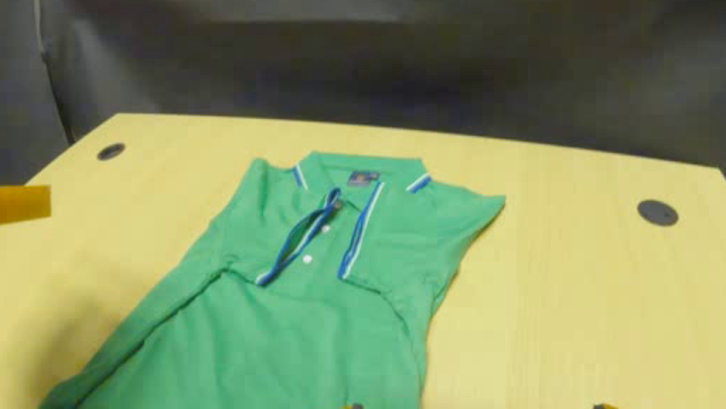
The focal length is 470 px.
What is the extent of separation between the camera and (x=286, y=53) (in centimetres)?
71.1

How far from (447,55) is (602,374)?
1.688 ft

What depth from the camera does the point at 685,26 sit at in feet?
1.447

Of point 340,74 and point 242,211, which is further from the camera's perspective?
point 340,74

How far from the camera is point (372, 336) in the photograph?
1.196 ft

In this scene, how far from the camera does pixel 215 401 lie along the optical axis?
31.3 cm

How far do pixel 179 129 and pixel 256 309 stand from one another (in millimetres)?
516

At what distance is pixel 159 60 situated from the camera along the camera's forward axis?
2.675 feet

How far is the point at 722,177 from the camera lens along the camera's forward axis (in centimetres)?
52.8

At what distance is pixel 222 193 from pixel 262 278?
0.665 ft

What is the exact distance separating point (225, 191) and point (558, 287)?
1.389 ft

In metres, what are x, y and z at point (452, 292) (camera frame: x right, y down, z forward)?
(0.080, 0.092, 0.404)

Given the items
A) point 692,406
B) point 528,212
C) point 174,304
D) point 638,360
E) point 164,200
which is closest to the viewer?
point 692,406

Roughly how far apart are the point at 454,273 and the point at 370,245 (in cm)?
9.2

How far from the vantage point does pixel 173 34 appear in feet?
2.497

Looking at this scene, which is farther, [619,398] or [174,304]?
[174,304]

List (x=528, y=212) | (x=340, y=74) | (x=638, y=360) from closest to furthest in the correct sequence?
(x=638, y=360) < (x=528, y=212) < (x=340, y=74)

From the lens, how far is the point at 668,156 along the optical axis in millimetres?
574

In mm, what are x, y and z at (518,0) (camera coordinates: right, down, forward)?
(189, -311, 524)

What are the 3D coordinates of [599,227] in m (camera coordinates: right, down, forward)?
(0.263, 0.029, 0.460)

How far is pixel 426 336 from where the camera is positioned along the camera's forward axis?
0.358 metres

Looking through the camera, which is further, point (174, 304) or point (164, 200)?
point (164, 200)
